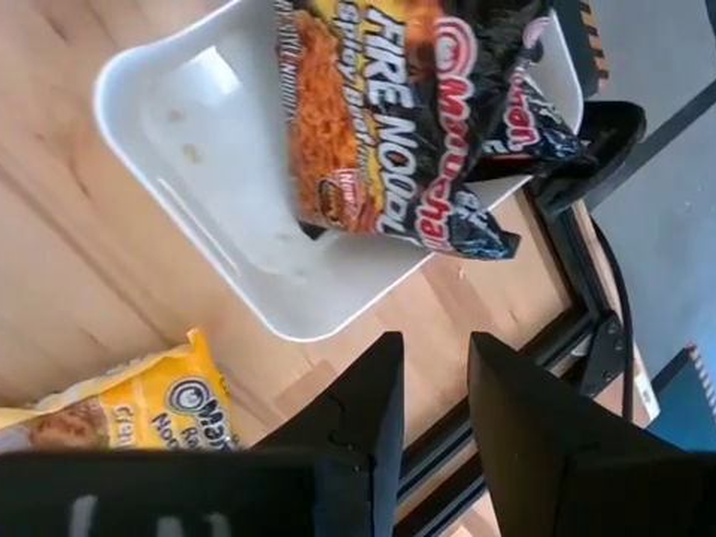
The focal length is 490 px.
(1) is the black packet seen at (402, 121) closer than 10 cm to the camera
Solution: No
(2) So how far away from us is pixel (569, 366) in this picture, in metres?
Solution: 0.387 m
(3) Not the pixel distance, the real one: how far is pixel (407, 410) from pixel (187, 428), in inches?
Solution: 6.3 in
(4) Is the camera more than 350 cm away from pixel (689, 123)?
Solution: No
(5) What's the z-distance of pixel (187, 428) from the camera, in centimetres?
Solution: 27.0 cm
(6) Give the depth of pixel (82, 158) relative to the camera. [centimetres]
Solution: 24.6 cm
